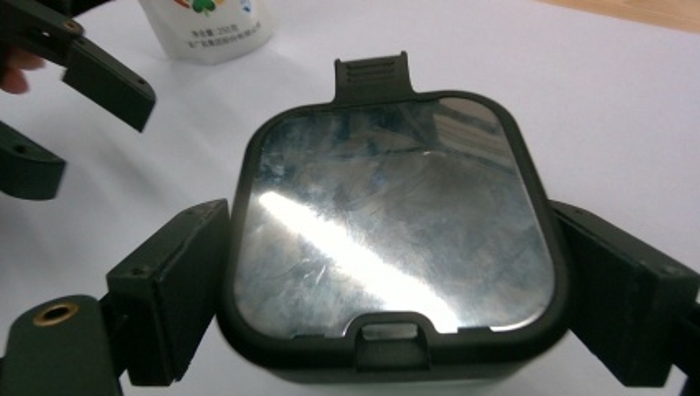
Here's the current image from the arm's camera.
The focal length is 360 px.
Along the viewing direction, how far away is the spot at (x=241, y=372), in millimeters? Around 149 millimeters.
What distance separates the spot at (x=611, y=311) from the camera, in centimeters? Around 7.0 centimeters.
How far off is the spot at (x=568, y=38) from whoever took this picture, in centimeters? Around 25.4 centimeters.
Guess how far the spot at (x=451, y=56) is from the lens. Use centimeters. Around 26.0 centimeters.
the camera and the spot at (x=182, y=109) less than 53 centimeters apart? Yes.
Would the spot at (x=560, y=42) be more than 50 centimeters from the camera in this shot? No.
